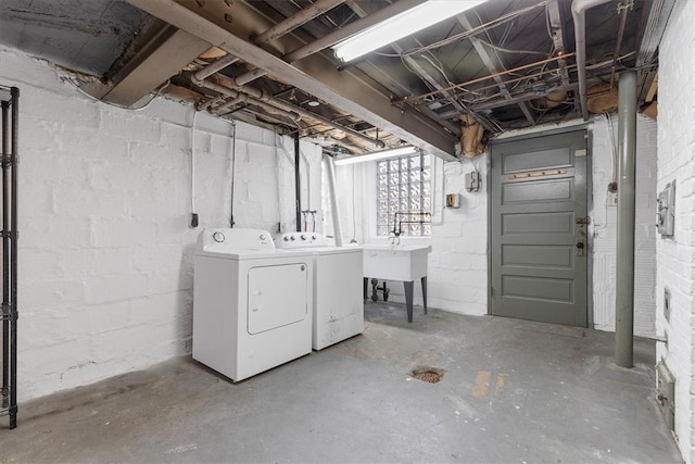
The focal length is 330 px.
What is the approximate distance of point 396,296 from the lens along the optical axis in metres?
4.88

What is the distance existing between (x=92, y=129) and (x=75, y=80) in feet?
1.09

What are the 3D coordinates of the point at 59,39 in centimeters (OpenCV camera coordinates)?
(-178, -119, 202)

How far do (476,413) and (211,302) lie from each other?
78.4 inches

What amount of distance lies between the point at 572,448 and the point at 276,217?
10.1 feet

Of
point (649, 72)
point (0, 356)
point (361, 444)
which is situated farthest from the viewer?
point (649, 72)

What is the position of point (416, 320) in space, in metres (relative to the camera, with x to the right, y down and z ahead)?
(0.82, 1.05, 3.89)

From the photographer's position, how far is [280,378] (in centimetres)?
238

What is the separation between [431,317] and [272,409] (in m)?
2.51

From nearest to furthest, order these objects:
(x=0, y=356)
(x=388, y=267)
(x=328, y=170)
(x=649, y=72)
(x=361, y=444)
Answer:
(x=361, y=444) → (x=0, y=356) → (x=649, y=72) → (x=388, y=267) → (x=328, y=170)

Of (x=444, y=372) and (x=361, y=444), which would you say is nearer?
(x=361, y=444)

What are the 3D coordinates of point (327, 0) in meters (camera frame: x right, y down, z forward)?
(-0.09, -1.06, 1.50)

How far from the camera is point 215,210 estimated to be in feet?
10.2

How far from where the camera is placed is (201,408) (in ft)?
6.53

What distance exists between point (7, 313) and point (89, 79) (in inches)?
63.5

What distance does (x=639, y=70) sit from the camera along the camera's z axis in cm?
237

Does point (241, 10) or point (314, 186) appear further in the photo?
point (314, 186)

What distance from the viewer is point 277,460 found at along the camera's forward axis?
154 cm

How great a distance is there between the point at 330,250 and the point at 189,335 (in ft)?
4.77

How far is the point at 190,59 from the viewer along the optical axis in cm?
191

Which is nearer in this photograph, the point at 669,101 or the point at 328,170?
the point at 669,101

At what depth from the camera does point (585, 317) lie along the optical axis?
3.50m

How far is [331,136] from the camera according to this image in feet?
13.1
